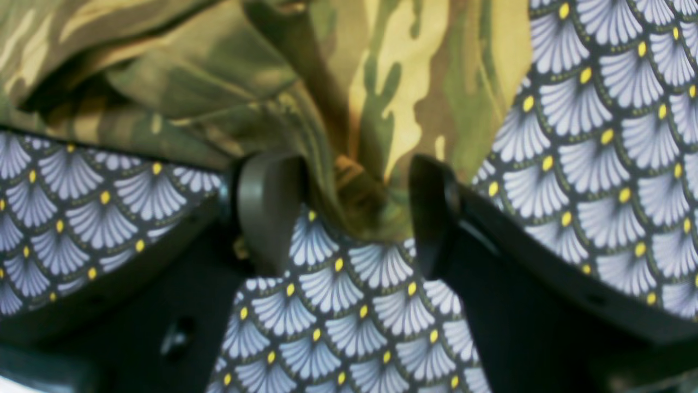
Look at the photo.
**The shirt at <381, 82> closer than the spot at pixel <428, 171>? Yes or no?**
no

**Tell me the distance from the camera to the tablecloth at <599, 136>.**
The distance from the camera to the tablecloth at <599, 136> is 0.134 metres.

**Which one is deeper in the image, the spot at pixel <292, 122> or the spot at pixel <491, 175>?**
Comparing the spot at pixel <491, 175> with the spot at pixel <292, 122>, the object at greater depth is the spot at pixel <491, 175>.

